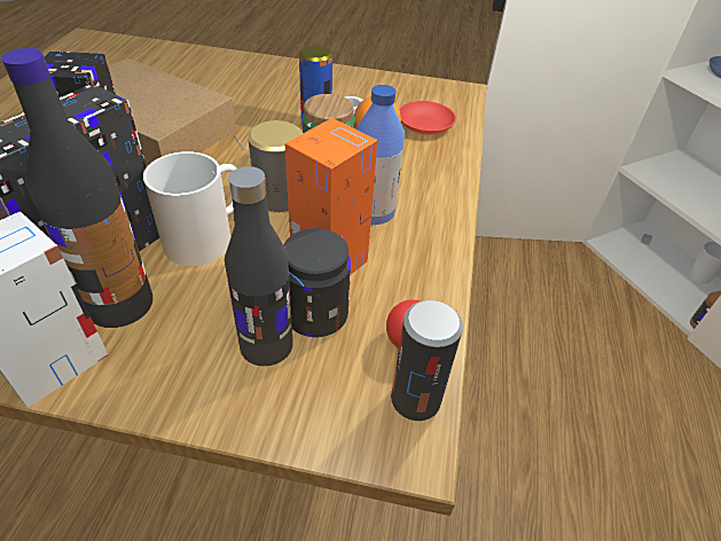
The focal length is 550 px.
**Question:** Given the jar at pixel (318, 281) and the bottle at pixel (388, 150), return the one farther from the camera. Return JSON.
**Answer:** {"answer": "bottle"}

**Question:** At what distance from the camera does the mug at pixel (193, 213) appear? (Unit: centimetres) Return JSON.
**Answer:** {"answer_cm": 64.5}

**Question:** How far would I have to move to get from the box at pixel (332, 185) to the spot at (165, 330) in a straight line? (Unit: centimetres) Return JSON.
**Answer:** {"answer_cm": 25.8}

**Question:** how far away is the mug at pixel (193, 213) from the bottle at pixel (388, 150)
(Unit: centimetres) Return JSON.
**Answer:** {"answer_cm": 25.2}

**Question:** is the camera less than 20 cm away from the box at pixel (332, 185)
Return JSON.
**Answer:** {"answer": false}

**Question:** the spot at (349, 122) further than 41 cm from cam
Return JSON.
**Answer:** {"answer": true}

